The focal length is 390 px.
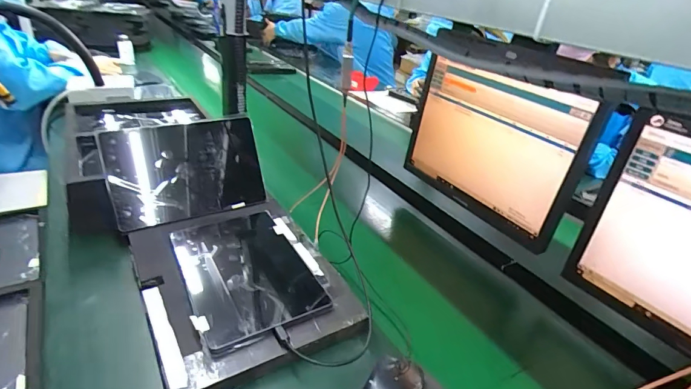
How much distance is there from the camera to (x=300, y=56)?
2051 mm

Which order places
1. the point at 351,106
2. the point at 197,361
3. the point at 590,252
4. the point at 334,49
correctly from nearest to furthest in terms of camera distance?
the point at 197,361 < the point at 590,252 < the point at 351,106 < the point at 334,49

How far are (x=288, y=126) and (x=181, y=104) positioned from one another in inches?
12.75

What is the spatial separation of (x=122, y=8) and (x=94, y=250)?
135.2 centimetres

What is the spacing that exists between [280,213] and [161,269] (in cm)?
22.0

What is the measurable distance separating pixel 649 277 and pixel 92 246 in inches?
32.83

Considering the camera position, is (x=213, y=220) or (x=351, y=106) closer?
(x=213, y=220)

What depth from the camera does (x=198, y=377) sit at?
433 mm

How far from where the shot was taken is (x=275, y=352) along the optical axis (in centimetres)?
46.8

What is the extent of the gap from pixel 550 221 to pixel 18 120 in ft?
4.40

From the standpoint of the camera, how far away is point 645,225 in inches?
21.47

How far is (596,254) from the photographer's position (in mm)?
594

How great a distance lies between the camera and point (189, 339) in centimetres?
46.1

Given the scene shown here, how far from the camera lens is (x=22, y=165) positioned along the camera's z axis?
1113 mm

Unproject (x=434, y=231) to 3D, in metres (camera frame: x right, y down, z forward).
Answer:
(0.195, 0.082, 0.860)

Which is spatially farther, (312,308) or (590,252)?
(590,252)

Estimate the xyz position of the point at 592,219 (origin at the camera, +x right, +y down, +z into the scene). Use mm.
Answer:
(374, 37, 593)

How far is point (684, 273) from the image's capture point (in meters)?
0.53

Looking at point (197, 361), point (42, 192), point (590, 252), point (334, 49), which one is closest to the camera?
point (197, 361)

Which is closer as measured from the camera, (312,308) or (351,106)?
(312,308)

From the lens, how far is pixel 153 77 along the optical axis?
1337 mm

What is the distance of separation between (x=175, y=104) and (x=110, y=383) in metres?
0.69

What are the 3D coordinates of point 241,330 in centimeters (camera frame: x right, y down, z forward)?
(-12.6, 16.4, 47.2)
